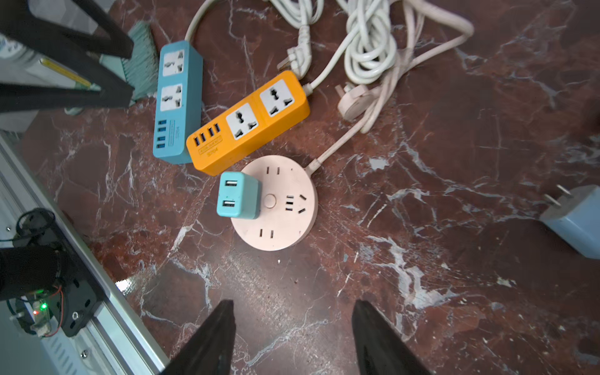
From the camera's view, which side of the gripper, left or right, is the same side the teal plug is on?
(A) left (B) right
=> (A)
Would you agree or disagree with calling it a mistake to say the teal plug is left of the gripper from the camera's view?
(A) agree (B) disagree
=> (B)
